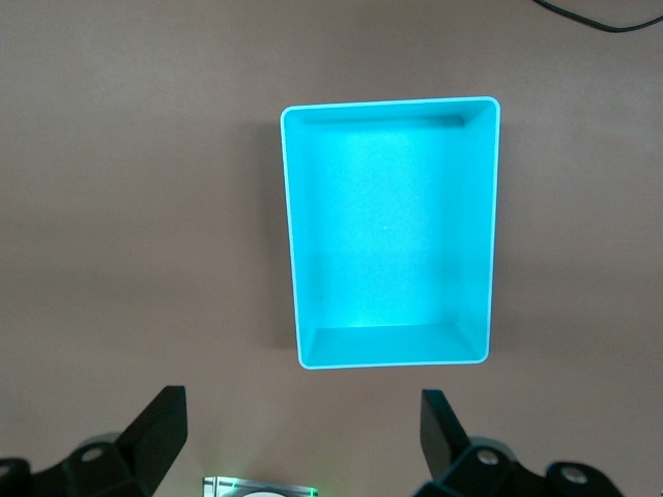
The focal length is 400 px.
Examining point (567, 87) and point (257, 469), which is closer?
point (567, 87)

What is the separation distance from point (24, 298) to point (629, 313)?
917mm

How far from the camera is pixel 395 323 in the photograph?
1.981ft

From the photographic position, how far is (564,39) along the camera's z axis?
512mm

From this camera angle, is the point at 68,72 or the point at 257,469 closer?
the point at 68,72

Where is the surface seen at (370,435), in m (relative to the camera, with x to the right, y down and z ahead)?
(0.059, 0.303, 0.652)

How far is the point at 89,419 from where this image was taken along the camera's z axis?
0.654 metres

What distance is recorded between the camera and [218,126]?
0.544m

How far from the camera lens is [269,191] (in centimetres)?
56.3

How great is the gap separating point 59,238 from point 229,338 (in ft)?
0.945

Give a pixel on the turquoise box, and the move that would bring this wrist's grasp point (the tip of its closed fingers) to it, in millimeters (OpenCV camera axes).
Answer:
[393,234], offset (95, -82, 409)

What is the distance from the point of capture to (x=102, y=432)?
65.9 centimetres

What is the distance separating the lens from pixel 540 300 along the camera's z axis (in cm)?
59.4

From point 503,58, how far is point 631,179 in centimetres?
24.7

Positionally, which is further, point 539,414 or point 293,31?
point 539,414

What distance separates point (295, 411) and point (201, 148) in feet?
1.406

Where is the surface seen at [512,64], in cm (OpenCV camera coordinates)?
(23.3, -24.3, 52.0)

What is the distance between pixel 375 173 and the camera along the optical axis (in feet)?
1.815
